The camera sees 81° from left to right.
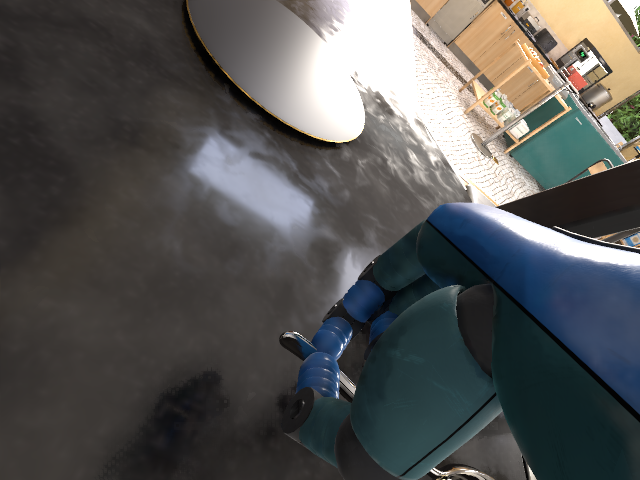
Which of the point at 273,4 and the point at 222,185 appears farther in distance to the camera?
the point at 273,4

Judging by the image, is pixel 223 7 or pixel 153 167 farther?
pixel 223 7

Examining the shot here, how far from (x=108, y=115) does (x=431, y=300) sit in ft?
0.763

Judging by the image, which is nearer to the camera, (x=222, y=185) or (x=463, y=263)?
(x=463, y=263)

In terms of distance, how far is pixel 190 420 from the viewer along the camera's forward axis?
0.585 ft

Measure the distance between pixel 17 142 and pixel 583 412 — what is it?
0.246 meters

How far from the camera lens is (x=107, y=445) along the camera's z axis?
0.154 metres

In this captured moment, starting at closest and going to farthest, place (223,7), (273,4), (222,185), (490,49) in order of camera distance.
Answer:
(222,185), (223,7), (273,4), (490,49)

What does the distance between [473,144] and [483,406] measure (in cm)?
433.5

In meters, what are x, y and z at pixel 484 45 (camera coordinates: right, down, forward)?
(2.423, -2.865, 5.552)

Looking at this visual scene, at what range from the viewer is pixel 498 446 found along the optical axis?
315mm

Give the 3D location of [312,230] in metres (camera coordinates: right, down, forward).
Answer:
(-0.006, -0.008, 0.301)

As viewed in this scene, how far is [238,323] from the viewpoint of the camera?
0.719 feet

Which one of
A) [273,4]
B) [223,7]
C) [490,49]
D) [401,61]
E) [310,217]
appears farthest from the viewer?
[490,49]

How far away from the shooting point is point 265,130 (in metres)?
0.327

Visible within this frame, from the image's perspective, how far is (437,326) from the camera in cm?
8.1

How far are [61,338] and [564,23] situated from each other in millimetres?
7623

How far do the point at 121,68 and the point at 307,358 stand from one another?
23.7cm

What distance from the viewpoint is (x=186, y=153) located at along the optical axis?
258 mm

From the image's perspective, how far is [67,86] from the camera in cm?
22.5

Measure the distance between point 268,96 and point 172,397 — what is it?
0.263 m

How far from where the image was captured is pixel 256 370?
8.34 inches

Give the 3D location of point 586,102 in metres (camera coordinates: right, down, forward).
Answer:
(4.392, -2.266, 6.212)
